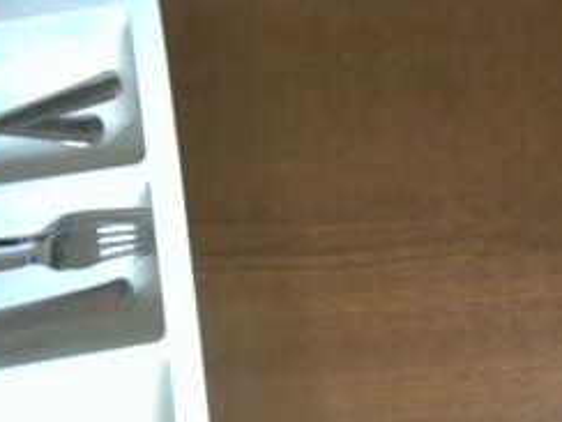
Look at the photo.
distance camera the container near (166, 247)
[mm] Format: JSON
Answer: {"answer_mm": 440}
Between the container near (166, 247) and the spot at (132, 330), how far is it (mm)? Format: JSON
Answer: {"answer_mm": 68}
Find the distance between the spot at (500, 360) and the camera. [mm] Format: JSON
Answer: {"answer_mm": 443}
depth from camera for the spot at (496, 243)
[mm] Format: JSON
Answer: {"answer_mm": 458}
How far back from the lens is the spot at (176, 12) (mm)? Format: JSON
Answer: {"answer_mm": 522}
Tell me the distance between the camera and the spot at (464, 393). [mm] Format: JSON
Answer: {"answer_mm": 443}
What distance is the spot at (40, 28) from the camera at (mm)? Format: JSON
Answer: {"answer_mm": 487}
